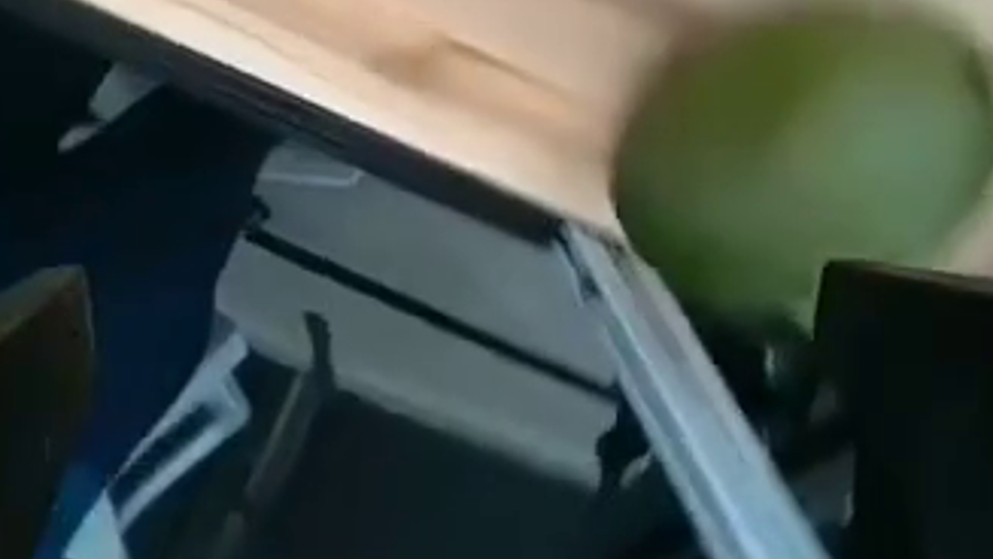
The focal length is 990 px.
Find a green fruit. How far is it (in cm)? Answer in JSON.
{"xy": [809, 159], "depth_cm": 19.3}
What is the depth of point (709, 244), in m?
0.21
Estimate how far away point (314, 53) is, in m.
0.30
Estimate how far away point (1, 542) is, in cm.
8.4
